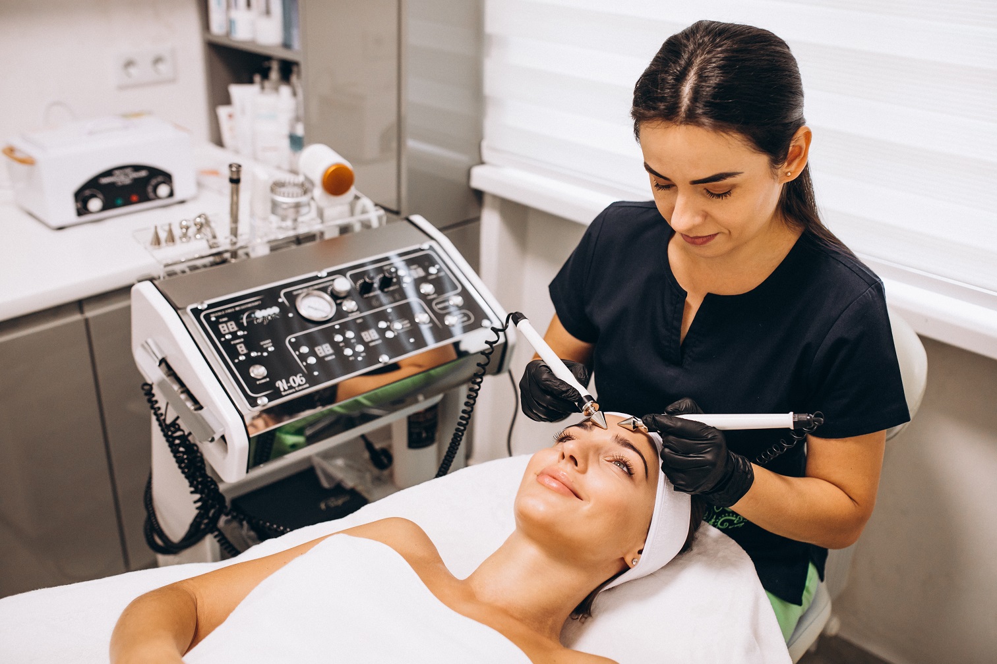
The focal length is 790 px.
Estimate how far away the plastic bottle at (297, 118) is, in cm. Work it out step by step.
Opposite edges: (297, 65), (296, 171)
Real size ≈ 29.2 cm
Size in the image = √((297 − 296)² + (171 − 65)²) = 106 px
Distance = focal length × real size ÷ size in the image = 790 × 29.2 ÷ 106 = 217.6 cm
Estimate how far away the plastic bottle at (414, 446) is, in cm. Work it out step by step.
Opposite edges: (414, 413), (414, 485)
Real size ≈ 16.2 cm
Size in the image = 485 − 413 = 72 px
Distance = focal length × real size ÷ size in the image = 790 × 16.2 ÷ 72 = 177.8 cm
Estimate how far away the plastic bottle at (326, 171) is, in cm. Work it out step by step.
Opposite edges: (325, 144), (325, 207)
Real size ≈ 12.4 cm
Size in the image = 207 − 144 = 63 px
Distance = focal length × real size ÷ size in the image = 790 × 12.4 ÷ 63 = 155.5 cm
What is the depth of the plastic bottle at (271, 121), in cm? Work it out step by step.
Opposite edges: (276, 60), (268, 165)
Real size ≈ 29.1 cm
Size in the image = √((276 − 268)² + (165 − 60)²) = 105 px
Distance = focal length × real size ÷ size in the image = 790 × 29.1 ÷ 105 = 218.9 cm
